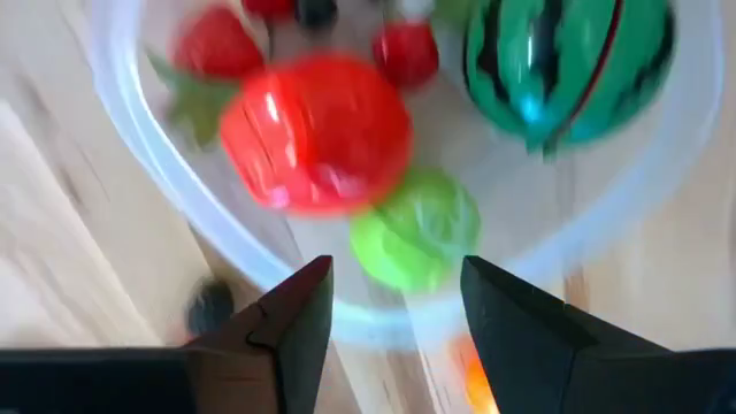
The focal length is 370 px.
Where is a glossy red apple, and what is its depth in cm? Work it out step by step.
Pixel: (316, 136)
Endpoints: (315, 55), (315, 214)
Size in the image = 214 - 55 = 159 px
Physical size ≈ 4.9 cm
Depth = focal length × physical size / size in the image = 370 × 4.9 / 159 = 11.4 cm
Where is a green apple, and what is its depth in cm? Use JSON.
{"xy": [416, 228], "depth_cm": 14.0}
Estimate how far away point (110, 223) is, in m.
0.174
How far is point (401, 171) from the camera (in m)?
0.130
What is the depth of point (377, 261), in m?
0.146
